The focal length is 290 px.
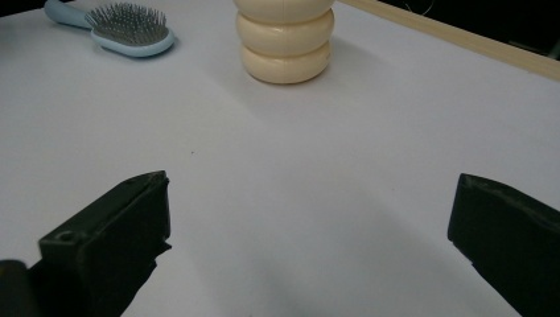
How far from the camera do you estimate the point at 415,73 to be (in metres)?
0.318

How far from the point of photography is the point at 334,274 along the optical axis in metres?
0.178

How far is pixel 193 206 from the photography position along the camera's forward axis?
215 mm

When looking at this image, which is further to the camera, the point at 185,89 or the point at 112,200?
the point at 185,89

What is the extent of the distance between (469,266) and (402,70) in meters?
0.221

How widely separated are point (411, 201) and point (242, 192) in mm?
126

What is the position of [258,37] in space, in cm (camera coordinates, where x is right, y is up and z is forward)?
(-2.0, 11.4, 27.1)

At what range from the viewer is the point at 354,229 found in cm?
19.7

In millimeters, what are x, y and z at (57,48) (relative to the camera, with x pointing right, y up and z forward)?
(-304, 151, 390)

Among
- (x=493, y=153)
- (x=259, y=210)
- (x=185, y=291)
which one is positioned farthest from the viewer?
(x=493, y=153)

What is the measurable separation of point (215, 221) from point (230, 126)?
0.101 meters

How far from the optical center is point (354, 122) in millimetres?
268

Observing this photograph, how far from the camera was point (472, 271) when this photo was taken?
0.573 ft

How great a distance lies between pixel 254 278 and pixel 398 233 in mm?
100

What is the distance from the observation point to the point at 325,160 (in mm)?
239

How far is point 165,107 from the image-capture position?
0.295 meters

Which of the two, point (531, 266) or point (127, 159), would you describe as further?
point (127, 159)
